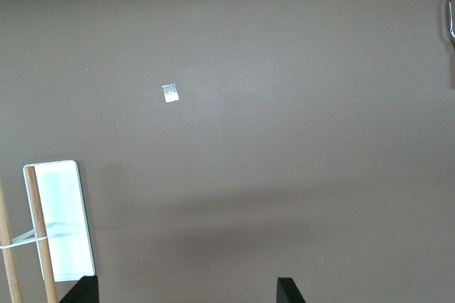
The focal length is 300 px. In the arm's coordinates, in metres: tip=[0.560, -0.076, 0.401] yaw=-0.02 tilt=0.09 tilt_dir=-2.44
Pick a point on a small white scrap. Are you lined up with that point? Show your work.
Small white scrap: at (170, 91)
Going straight down, the gripper lands at: (217, 170)
Error right in the image: about -0.084 m
Error up in the image: about 0.147 m
Image right, in the arm's axes = (cos(yaw), sin(yaw)) = (cos(-0.02), sin(-0.02)) = (1.000, -0.020)
Image up, in the arm's axes = (-sin(yaw), cos(yaw)) = (0.020, 1.000)
Move = error right * image right + error up * image up = -0.084 * (1.000, -0.020) + 0.147 * (0.020, 1.000) = (-0.081, 0.149) m
Target = tip + move = (0.560, -0.076) + (-0.081, 0.149) = (0.479, 0.073) m
Length of the move = sqrt((-0.081)^2 + 0.149^2) = 0.170 m
Lined up (within 0.02 m)? 0.170 >= 0.02, so no
